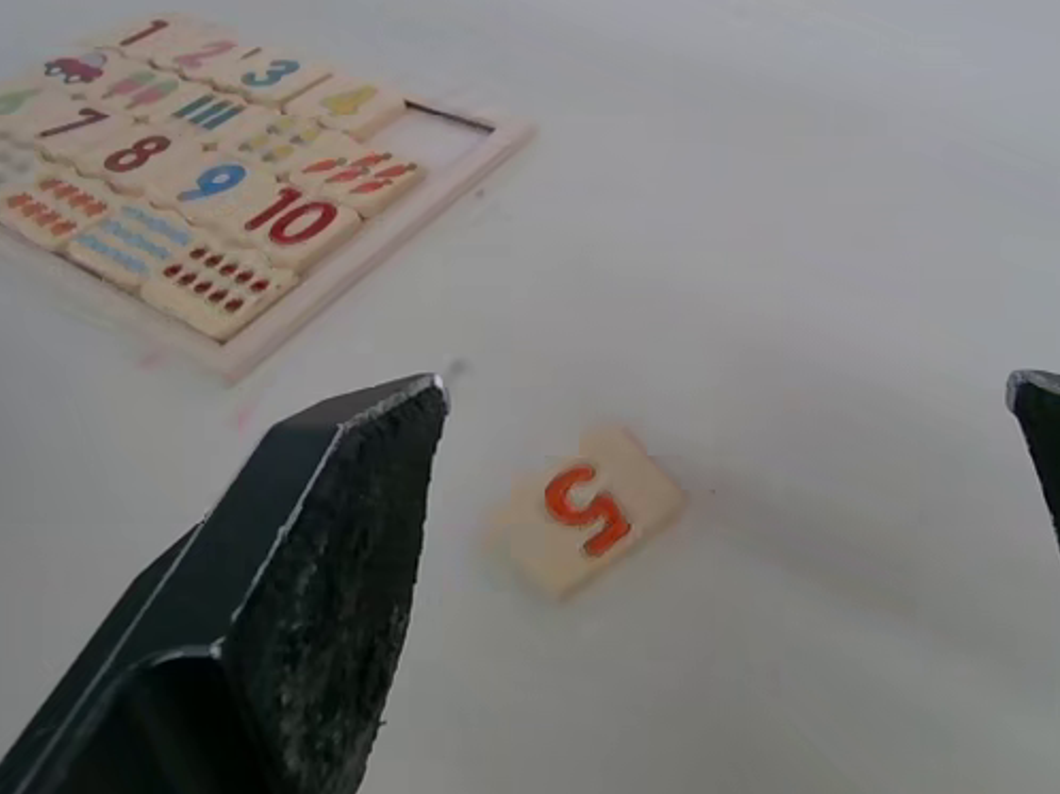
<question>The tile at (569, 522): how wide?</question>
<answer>My estimate is 1.4 in.</answer>
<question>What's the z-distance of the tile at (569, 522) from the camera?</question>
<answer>It's 6.8 in away.</answer>
